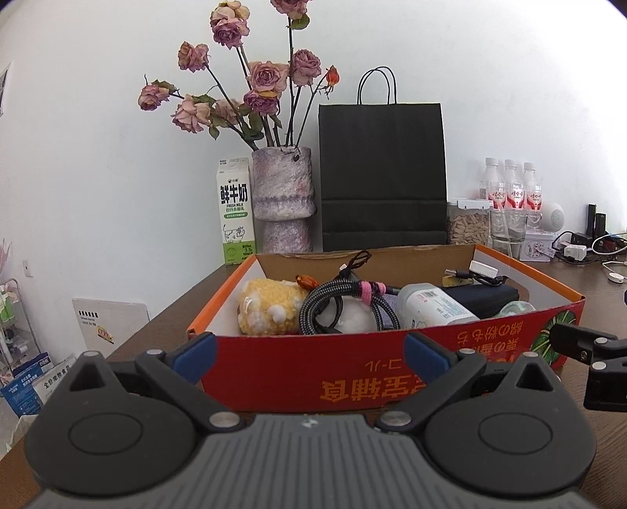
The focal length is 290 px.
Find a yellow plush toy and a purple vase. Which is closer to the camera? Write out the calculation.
Yellow plush toy: pixel (269, 304), depth ≈ 23.3 cm
Purple vase: pixel (284, 193), depth ≈ 56.9 cm
Depths: 23.3 < 56.9
Closer to the camera: yellow plush toy
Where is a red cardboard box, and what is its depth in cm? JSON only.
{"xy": [334, 372], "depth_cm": 18.5}
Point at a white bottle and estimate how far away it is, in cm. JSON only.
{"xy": [514, 184], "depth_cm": 57.5}
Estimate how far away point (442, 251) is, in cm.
39.5
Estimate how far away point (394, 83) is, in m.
0.589
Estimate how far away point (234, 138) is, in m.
0.672
